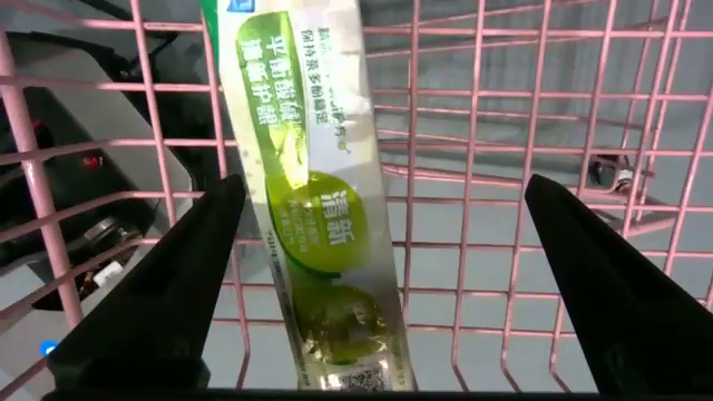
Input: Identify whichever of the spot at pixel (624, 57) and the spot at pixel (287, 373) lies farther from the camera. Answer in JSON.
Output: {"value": "spot at pixel (287, 373)"}
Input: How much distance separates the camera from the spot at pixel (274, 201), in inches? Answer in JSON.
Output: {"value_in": 4.4}
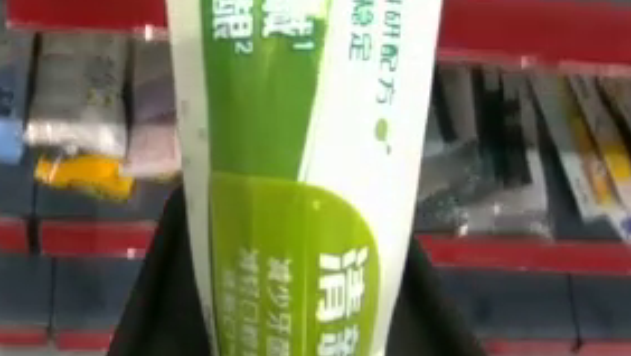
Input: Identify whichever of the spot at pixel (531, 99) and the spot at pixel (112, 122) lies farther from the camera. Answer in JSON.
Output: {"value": "spot at pixel (531, 99)"}
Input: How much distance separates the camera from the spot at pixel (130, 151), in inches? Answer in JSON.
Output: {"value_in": 28.0}
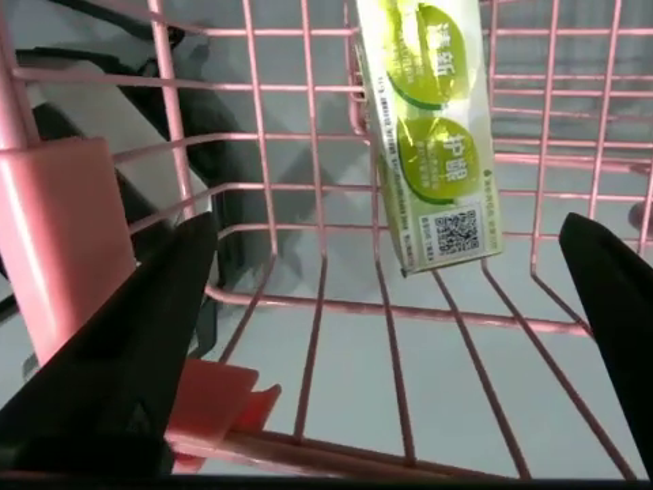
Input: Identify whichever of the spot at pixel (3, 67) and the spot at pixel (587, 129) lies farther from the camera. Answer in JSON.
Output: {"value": "spot at pixel (587, 129)"}
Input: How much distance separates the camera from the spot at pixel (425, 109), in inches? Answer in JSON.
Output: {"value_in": 6.0}
